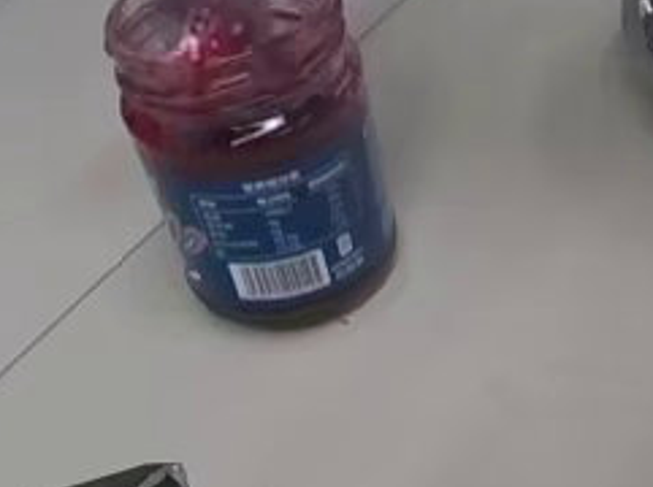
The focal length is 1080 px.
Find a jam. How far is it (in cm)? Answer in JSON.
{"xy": [256, 139], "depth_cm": 23.3}
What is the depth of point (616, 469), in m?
0.24
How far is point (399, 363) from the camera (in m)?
0.27
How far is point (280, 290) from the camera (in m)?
0.26
